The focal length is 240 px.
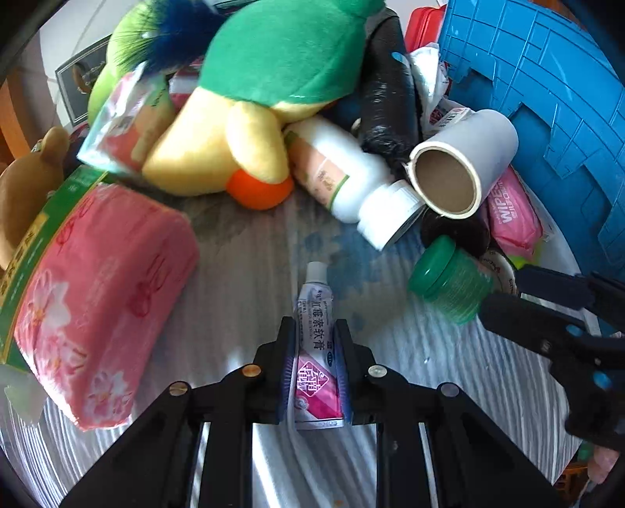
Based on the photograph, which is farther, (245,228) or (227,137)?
(245,228)

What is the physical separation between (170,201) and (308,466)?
7.74 inches

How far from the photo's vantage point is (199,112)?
0.370 feet

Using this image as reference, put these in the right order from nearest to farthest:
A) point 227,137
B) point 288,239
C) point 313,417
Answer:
point 313,417 < point 227,137 < point 288,239

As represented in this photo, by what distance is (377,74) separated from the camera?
0.352ft

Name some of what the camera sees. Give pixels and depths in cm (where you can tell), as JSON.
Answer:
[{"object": "white bottle", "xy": [343, 179], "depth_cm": 12.4}, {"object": "blue plastic crate", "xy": [547, 97]}, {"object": "pink tissue pack", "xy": [97, 297]}, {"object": "jar", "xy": [449, 283], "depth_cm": 10.8}, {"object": "paper roll", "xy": [461, 164], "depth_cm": 8.9}]

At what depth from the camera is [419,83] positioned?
119 mm

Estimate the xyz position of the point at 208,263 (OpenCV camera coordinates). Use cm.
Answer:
(-6.2, 0.1, 13.7)

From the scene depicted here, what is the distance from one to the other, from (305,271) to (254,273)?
0.097ft

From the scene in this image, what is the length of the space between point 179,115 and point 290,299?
0.138 meters

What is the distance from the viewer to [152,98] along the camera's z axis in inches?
4.26

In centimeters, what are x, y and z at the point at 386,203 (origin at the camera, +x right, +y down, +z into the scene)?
(4.0, -3.1, 11.9)

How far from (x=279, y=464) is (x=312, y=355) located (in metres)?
0.062

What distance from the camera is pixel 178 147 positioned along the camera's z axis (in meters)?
0.121

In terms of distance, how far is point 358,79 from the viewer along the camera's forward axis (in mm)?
113

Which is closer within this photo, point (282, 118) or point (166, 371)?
point (166, 371)

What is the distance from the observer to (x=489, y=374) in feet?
0.375

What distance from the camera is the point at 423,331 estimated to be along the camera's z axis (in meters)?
0.128
